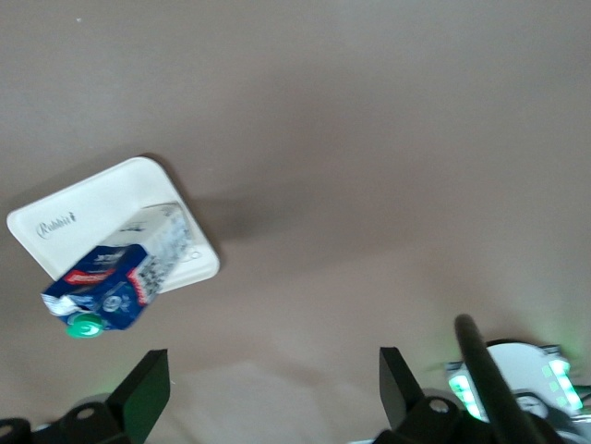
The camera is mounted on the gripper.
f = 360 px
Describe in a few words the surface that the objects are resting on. A plain, smooth greyish-brown surface
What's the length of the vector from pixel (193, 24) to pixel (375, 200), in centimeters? 31.4 centimeters
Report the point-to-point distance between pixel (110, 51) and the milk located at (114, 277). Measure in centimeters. That's roughly 27.6 centimeters.
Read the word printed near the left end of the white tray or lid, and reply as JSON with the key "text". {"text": "Rambit"}
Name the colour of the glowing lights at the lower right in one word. Green
